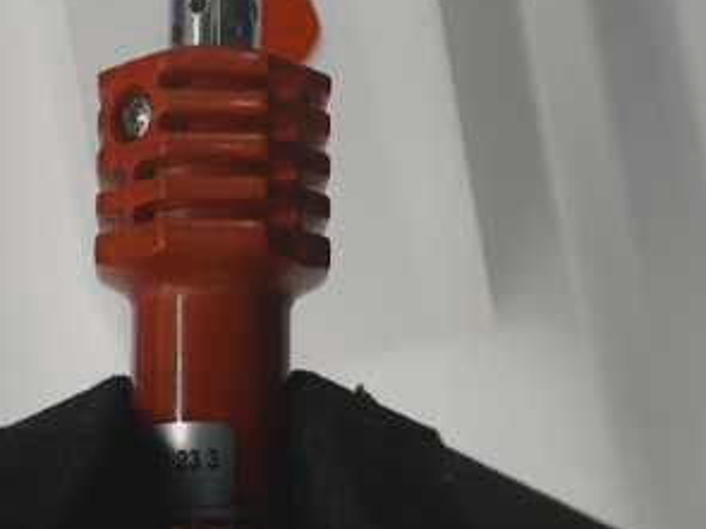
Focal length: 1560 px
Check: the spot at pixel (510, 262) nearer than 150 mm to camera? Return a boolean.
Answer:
False
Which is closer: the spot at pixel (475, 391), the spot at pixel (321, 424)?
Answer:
The spot at pixel (321, 424) is nearer the lens.
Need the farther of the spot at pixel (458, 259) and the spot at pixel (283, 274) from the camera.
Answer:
The spot at pixel (458, 259), I'd say.
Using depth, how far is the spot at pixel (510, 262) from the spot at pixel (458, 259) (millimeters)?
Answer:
The distance is about 12 mm.
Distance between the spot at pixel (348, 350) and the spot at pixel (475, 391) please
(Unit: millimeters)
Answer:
It's about 21 mm.
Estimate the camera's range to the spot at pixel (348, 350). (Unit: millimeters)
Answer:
That's 237 mm.
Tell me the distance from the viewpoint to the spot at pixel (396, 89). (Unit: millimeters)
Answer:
Estimated at 231 mm.
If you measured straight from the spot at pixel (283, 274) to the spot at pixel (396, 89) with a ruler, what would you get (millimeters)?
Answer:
About 82 mm, straight-line.
